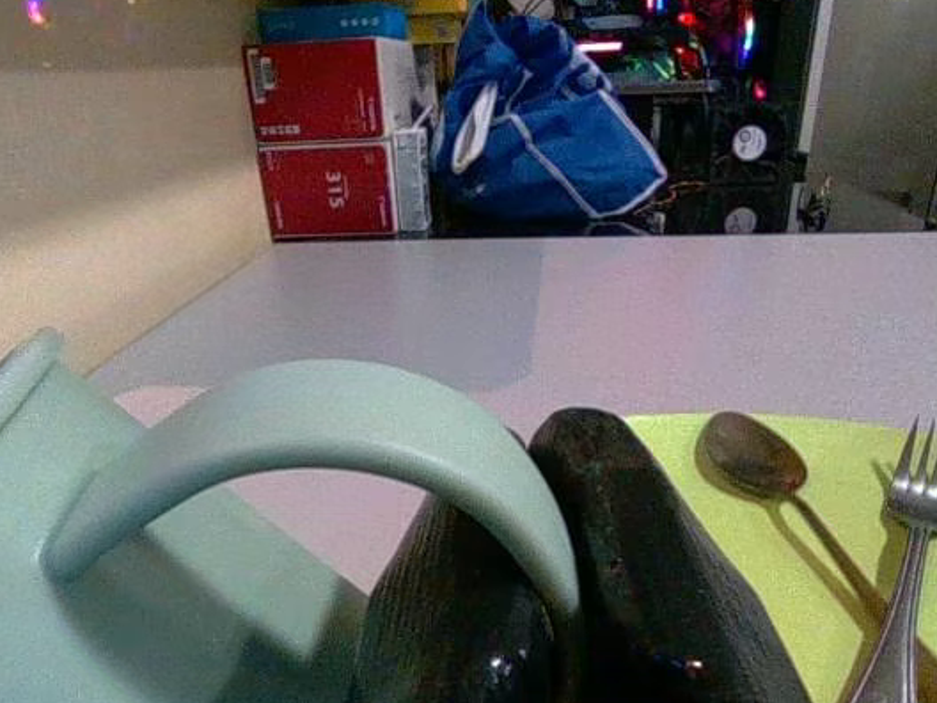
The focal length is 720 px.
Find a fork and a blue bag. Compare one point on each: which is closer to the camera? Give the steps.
Fork: at (900, 615), depth: about 22.0 cm
Blue bag: at (545, 107), depth: about 86.6 cm
Compare the depths: 22.0 < 86.6
Closer: fork
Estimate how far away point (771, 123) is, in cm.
101.5
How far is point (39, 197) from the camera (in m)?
0.51
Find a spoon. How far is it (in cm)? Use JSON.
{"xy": [803, 508], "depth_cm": 28.2}
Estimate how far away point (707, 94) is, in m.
1.02
